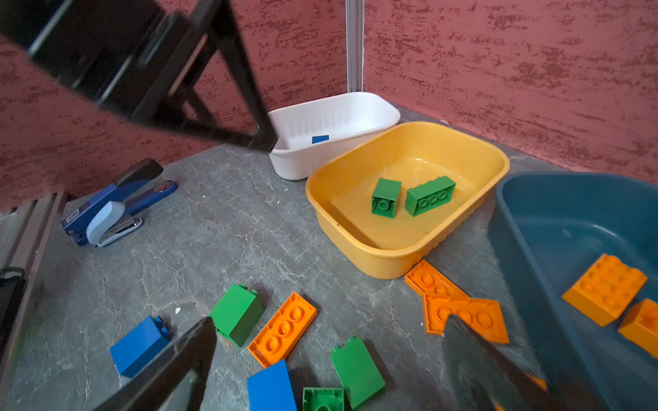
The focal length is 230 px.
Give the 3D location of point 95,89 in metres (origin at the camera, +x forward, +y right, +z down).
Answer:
(0.095, -0.095, -0.043)

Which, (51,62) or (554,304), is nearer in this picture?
(51,62)

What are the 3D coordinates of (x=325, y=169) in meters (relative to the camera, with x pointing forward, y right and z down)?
(0.314, 0.000, -0.039)

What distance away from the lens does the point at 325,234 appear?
1.035 feet

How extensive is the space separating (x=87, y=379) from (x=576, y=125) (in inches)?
26.76

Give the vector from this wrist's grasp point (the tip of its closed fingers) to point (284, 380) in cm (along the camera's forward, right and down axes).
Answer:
(8.4, -3.0, 8.1)

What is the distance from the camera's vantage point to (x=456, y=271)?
0.260 metres

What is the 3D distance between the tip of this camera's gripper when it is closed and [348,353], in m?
0.133

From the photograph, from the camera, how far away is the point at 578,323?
210 mm

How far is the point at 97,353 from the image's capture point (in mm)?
235

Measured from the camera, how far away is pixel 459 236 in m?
0.292

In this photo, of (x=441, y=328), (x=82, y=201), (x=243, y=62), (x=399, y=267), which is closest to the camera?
(x=243, y=62)

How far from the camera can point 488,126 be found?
46.0 cm

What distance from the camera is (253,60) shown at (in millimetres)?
531

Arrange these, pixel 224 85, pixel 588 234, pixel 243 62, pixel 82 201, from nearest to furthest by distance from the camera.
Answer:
pixel 243 62 < pixel 588 234 < pixel 82 201 < pixel 224 85

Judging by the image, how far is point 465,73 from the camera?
1.488 feet

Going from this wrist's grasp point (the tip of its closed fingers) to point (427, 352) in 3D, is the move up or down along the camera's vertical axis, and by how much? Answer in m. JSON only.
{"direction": "down", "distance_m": 0.079}

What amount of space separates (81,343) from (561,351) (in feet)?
1.425

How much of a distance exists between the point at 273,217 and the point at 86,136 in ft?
1.329

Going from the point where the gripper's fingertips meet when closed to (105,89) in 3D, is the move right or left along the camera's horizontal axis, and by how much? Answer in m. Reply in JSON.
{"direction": "left", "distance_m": 0.091}

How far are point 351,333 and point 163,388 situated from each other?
0.620ft

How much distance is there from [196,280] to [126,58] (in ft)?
0.818

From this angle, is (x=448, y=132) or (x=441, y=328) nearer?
(x=441, y=328)

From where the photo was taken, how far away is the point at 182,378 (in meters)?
0.076

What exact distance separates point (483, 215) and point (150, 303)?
1.403ft

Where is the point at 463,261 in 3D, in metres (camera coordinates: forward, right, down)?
(0.268, 0.160, 0.067)
